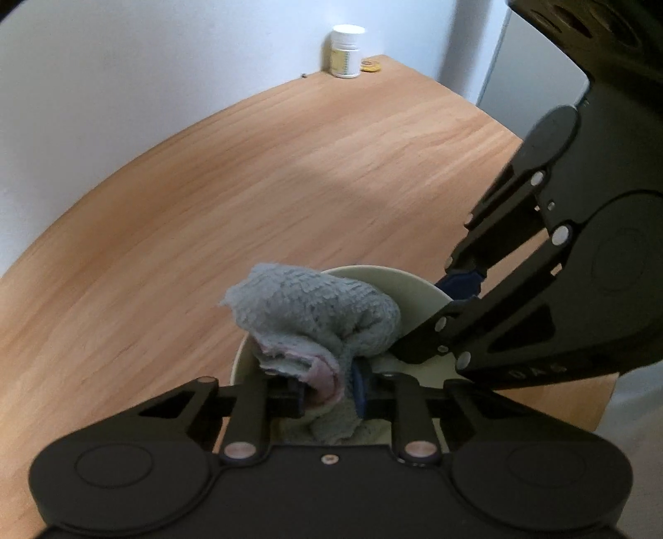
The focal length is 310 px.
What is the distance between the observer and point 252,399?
8.5cm

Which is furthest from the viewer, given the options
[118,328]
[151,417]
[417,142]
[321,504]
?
[417,142]

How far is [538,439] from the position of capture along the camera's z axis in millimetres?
55

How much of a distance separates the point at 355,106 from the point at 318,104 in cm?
7.1

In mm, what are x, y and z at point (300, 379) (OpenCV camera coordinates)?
(-12, 33, 109)

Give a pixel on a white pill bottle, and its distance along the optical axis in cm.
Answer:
[346,52], 49.7 cm

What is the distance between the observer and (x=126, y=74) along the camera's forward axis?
30.9cm

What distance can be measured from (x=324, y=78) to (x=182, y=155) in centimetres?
34.5

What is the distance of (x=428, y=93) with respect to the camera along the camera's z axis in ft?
1.836

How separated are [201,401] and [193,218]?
0.379m

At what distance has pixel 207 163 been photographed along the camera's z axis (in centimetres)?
44.2

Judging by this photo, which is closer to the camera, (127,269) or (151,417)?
(151,417)

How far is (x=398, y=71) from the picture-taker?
0.598m

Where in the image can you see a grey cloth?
(314, 307)

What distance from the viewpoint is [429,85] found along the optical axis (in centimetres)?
57.9

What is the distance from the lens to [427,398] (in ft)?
0.303

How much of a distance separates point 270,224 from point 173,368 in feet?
0.721

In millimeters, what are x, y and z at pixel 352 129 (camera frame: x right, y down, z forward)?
(32, -273, 483)

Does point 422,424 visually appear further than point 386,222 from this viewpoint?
No
